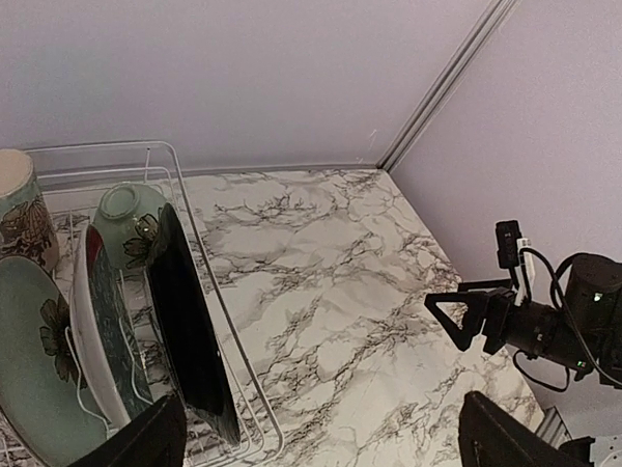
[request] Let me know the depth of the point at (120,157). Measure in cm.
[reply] Depth: 49.3 cm.
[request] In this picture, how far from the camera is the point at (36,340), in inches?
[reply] The depth is 9.7 in.
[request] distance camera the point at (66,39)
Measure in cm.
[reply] Somewhere near 30.7 cm.
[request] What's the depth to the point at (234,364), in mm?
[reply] Close to 410 mm.
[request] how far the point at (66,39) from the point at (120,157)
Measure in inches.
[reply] My estimate is 8.5 in.
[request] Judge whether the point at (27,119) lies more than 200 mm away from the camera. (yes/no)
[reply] Yes.
